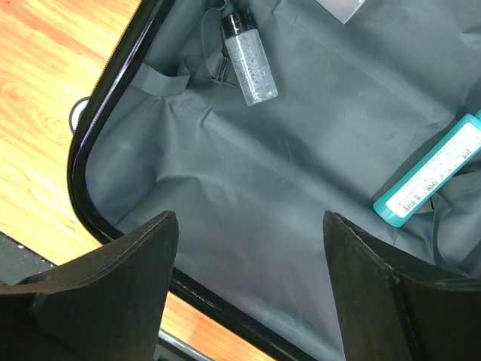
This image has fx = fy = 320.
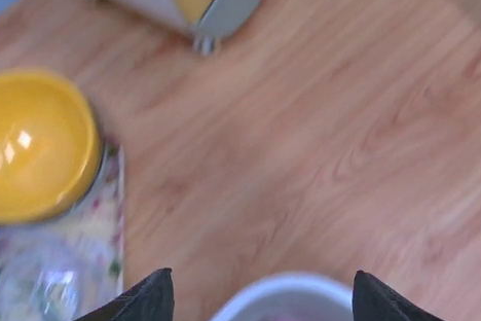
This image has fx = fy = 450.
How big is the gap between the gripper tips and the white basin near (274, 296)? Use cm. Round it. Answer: 15 centimetres.
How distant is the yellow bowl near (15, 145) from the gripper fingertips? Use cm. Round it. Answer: 28 centimetres.
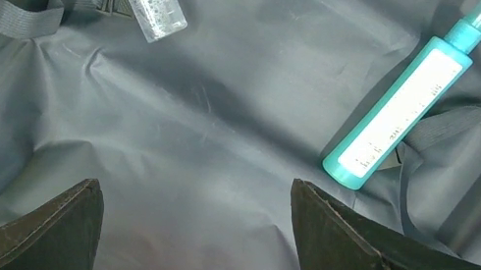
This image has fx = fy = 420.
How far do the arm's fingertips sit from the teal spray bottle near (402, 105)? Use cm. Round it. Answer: 24 centimetres.
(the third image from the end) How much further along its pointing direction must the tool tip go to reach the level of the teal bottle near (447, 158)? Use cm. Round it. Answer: 14 centimetres.
